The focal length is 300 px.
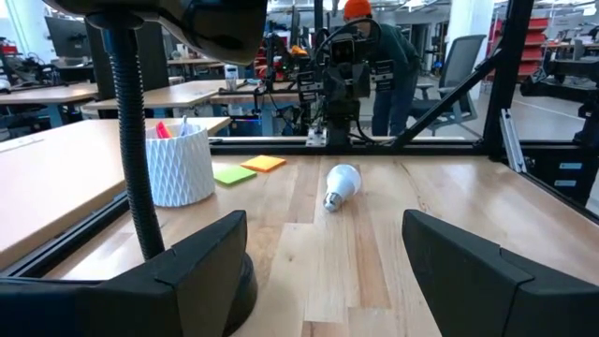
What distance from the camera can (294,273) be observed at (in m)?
0.352

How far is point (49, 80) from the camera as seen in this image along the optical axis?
3.196 m

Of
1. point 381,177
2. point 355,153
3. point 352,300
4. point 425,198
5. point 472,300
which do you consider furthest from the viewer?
point 355,153

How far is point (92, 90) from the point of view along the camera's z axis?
2.475m

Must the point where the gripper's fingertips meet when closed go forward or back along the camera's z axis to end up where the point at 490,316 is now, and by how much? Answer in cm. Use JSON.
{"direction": "back", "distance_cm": 4.4}

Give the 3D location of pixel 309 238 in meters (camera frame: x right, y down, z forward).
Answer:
(0.011, 0.093, 0.420)

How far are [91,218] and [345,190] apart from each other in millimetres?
396

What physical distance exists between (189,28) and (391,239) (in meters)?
0.341

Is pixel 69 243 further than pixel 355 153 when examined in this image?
No

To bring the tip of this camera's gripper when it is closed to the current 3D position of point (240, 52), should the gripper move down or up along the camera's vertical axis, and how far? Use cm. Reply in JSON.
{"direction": "up", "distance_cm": 12.0}

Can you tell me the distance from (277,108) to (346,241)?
6.268 feet

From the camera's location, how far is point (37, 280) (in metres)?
0.295

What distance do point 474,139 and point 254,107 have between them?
1.777m

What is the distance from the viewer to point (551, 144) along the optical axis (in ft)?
2.327

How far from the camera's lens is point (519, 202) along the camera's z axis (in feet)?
1.617

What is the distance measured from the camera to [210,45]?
0.840ft

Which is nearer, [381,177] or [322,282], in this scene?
[322,282]

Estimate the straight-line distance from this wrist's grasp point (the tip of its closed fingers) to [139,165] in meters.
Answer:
0.225

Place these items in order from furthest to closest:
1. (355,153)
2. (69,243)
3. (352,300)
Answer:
(355,153) → (69,243) → (352,300)

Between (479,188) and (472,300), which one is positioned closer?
(472,300)

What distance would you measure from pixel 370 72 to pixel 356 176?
0.200m

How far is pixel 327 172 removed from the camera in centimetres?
64.7

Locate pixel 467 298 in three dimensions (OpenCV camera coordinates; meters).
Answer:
(0.040, 0.031, 0.073)

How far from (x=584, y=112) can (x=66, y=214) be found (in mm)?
1112

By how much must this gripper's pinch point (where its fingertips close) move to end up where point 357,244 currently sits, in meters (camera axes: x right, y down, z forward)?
(0.064, 0.079, 0.292)

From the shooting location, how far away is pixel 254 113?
2.315 meters

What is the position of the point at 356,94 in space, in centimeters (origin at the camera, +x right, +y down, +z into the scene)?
(9.9, -13.9, 54.9)
